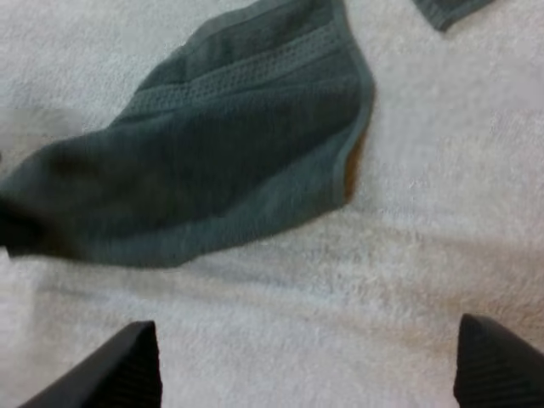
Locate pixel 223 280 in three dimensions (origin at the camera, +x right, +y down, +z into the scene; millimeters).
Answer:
(-45, 57, 428)

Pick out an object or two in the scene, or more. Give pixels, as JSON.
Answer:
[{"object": "crumpled towel", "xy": [446, 9]}]

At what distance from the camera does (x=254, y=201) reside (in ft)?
1.347

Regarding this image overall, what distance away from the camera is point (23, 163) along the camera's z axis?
46.2 centimetres

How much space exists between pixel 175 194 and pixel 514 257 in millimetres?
257

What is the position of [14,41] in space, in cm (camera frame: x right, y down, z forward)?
(-25.0, -16.2, 49.5)

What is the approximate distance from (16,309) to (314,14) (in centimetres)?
37.4

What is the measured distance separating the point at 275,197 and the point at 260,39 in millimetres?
129

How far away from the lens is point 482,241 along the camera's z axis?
0.360 m

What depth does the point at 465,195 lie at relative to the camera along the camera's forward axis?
0.366m

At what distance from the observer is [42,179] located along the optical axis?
44.3 centimetres

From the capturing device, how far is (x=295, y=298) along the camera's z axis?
1.328ft

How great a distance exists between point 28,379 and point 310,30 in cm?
38.2

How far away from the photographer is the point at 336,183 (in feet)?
1.279

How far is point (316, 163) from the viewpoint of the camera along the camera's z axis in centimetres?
39.6
